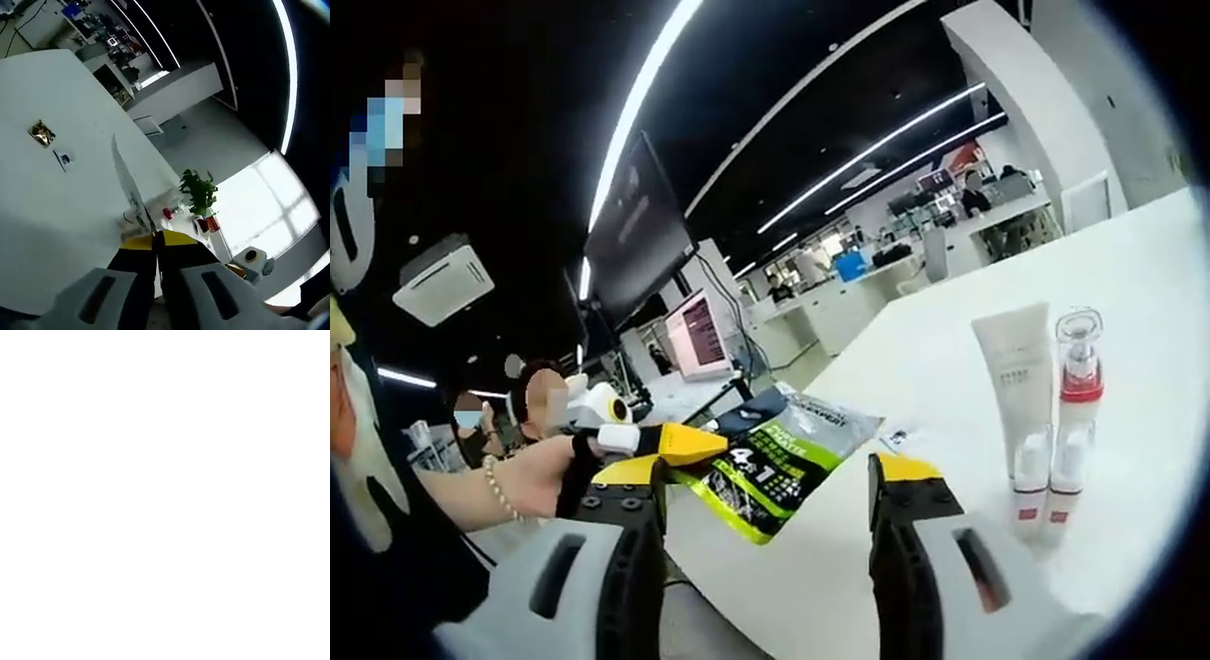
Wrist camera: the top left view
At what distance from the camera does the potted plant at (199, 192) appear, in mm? 1056 millimetres
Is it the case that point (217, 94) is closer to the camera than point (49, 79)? no
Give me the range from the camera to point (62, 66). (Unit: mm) 437 millimetres
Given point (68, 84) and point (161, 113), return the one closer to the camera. point (68, 84)
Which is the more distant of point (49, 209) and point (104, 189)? point (104, 189)
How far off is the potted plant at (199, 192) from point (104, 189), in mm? 813 millimetres
